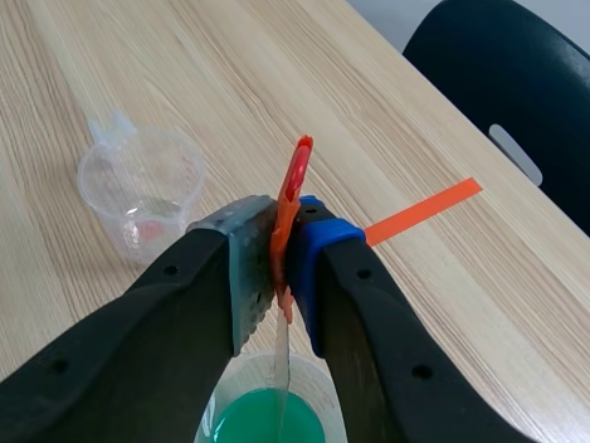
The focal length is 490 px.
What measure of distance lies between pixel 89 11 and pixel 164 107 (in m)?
0.193

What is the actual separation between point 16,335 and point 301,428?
228 mm

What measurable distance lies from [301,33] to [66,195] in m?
0.358

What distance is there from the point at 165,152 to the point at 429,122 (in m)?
0.313

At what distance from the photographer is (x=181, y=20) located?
0.625m

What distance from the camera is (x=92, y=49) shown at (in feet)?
1.893

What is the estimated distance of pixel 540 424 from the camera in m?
0.388

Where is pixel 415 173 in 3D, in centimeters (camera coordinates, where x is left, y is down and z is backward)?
(-13.1, -5.3, -52.5)

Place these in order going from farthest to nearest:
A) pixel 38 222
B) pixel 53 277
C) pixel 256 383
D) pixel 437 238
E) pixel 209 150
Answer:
1. pixel 209 150
2. pixel 437 238
3. pixel 38 222
4. pixel 53 277
5. pixel 256 383

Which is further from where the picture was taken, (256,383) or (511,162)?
(511,162)

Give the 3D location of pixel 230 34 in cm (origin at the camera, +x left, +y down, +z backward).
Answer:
(8.1, -23.7, -62.1)

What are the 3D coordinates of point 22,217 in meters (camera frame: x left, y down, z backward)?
(0.240, -0.004, -0.447)

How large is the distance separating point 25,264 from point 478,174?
1.478ft

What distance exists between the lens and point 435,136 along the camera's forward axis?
1.838 ft

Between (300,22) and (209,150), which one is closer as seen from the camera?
(209,150)

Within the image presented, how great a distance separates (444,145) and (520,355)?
24.6 centimetres

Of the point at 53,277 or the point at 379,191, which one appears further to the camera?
the point at 379,191

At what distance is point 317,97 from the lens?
57.5cm

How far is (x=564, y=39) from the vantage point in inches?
22.75

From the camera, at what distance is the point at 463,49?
0.647 m

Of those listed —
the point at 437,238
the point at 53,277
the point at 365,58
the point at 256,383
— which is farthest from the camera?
the point at 365,58

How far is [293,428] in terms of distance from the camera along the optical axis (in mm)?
353

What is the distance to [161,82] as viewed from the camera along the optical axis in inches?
22.01
